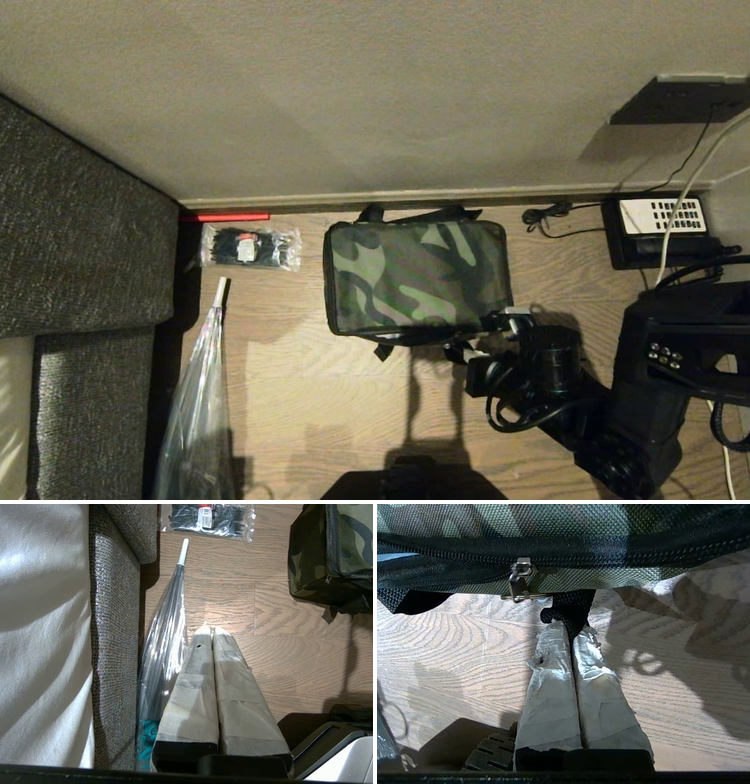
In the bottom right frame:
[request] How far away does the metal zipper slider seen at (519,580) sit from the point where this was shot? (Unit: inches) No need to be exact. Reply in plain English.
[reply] Approximately 4 in.
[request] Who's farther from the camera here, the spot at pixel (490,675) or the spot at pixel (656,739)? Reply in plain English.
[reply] I think the spot at pixel (490,675).
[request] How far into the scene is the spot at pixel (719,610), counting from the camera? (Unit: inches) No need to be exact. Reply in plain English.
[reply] It's about 9 in away.
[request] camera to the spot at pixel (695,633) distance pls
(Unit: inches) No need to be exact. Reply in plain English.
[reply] Approximately 10 in.
